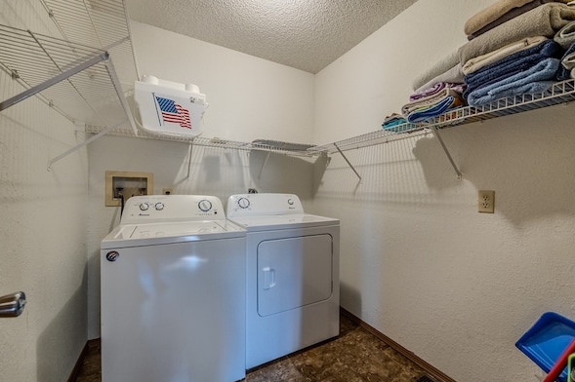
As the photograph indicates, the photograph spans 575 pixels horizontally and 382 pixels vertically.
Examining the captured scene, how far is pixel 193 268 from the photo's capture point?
1290mm

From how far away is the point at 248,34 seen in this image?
2.01 m

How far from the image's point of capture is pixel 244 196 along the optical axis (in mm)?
2007

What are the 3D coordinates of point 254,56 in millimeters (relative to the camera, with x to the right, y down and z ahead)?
(-317, -1311, 2351)

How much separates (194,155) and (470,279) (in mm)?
2135

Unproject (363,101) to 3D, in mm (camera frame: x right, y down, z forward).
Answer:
(658, -767, 2047)

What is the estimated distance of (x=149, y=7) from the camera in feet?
5.75

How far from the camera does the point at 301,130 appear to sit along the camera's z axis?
2.65 metres

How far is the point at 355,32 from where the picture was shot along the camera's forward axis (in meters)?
1.96

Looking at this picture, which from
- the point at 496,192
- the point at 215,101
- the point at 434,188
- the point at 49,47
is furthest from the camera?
the point at 215,101

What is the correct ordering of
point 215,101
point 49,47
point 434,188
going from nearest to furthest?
point 49,47, point 434,188, point 215,101

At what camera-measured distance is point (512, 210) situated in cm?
113

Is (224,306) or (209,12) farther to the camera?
(209,12)

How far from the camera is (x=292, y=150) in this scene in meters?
2.39

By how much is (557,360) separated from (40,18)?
2454 millimetres

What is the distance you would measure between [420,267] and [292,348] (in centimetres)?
102

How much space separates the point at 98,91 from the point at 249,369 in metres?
1.94

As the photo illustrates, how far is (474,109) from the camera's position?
109 cm

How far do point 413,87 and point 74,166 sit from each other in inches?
82.1

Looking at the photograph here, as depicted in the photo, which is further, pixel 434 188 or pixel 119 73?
pixel 119 73

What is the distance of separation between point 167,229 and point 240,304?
62cm

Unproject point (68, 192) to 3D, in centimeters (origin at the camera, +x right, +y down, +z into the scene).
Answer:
(-124, 1, 142)

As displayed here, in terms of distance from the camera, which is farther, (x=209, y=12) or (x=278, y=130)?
(x=278, y=130)
